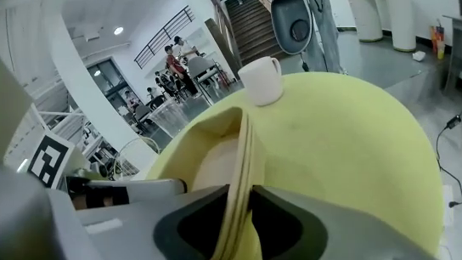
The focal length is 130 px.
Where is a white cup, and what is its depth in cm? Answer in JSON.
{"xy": [260, 76], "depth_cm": 25.6}
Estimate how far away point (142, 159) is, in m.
1.272
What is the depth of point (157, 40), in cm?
477.1
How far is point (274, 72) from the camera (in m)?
0.263
